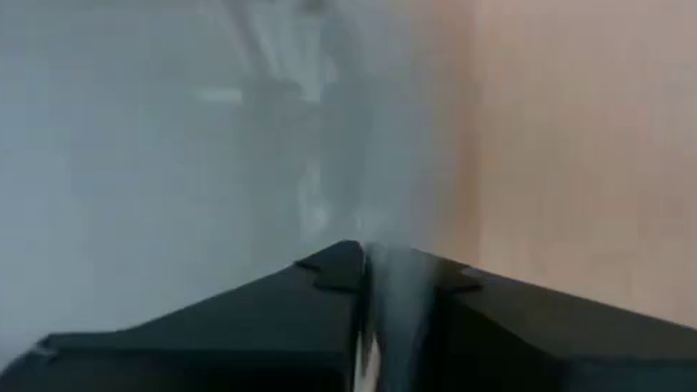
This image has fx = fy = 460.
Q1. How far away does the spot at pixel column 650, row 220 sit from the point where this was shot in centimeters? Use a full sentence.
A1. The photo places the spot at pixel column 650, row 220 at a depth of 12.3 cm.

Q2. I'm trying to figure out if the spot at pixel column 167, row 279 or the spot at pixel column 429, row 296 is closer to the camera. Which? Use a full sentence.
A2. Of the spot at pixel column 429, row 296 and the spot at pixel column 167, row 279, the one nearer the lens is the spot at pixel column 429, row 296.

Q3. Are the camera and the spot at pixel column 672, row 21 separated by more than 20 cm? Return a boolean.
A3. false

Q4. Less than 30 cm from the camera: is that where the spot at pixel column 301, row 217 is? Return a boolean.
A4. true

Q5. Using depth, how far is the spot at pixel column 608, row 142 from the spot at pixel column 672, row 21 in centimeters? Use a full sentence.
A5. The real-world distance between the spot at pixel column 608, row 142 and the spot at pixel column 672, row 21 is approximately 3.1 cm.

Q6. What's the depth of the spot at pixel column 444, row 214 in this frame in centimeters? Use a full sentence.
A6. By my estimate, the spot at pixel column 444, row 214 is 12.7 cm from the camera.

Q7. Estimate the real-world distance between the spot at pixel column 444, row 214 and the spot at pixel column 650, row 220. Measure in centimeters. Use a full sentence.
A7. The spot at pixel column 650, row 220 lies at a distance from the spot at pixel column 444, row 214 of about 5.3 cm.

